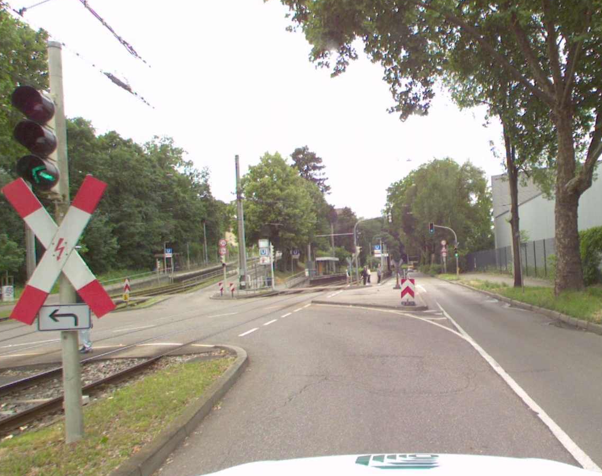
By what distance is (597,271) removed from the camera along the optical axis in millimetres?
21999

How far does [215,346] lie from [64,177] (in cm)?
5896

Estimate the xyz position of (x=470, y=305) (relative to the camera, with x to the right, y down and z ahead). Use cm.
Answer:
(677, 261, 1937)

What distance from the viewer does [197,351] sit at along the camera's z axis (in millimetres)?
10559

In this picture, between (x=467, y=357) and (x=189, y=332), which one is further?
(x=189, y=332)

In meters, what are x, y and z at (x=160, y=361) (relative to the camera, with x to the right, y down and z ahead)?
(-2.51, 2.27, 10.02)

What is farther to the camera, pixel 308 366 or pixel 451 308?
pixel 451 308

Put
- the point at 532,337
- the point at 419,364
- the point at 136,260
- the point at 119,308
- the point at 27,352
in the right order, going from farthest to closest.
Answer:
the point at 136,260 > the point at 27,352 > the point at 532,337 > the point at 419,364 > the point at 119,308

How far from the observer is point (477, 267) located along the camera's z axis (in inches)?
2348

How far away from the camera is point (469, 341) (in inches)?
391

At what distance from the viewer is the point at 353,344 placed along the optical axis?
10215 millimetres

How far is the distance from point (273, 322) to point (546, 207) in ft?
109

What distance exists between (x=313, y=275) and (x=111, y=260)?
25415mm

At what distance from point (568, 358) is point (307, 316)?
10056 millimetres

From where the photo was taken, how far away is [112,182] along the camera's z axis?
6742 cm

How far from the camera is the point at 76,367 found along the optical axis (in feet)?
33.7

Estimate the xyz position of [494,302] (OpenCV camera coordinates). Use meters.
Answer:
(7.95, 2.62, 19.88)

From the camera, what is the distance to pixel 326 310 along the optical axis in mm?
18604

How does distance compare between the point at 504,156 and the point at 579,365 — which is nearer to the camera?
the point at 579,365

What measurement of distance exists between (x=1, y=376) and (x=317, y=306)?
12269 millimetres

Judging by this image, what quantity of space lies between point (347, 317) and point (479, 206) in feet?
214

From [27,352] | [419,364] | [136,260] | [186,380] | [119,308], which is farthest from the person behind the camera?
[136,260]

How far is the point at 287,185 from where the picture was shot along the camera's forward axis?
198 ft
